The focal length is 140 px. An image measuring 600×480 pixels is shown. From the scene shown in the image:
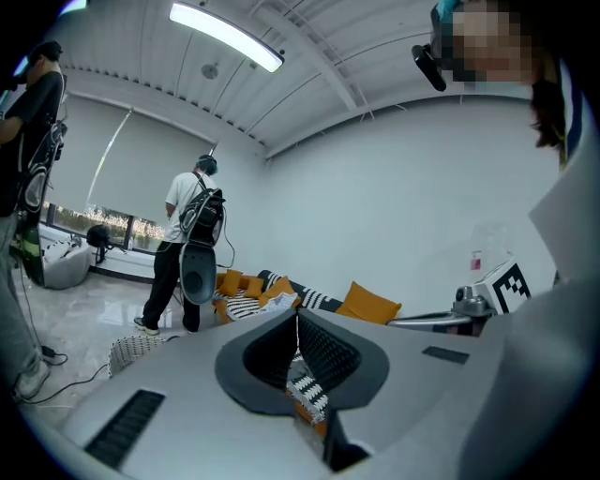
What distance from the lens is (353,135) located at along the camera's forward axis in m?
1.426

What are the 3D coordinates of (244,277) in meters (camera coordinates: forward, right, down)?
(1.679, -0.647, 0.481)

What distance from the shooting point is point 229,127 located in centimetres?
203.1

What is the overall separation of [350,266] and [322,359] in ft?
3.811

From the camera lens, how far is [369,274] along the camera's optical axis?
1.004 meters

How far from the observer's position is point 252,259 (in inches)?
87.89

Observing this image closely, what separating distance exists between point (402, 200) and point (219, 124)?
2956 mm

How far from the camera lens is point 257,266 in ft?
6.880

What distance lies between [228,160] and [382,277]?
109.45 inches

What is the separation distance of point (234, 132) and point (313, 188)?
6.437ft

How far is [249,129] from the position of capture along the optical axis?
6.992ft

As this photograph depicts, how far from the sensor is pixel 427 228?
776mm

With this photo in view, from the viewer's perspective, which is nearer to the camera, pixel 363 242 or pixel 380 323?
pixel 380 323

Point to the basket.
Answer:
(132, 348)

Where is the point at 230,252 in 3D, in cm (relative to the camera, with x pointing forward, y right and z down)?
(235.7, -115.9, 23.1)

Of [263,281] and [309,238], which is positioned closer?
[309,238]

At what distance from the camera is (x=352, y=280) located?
1087 mm
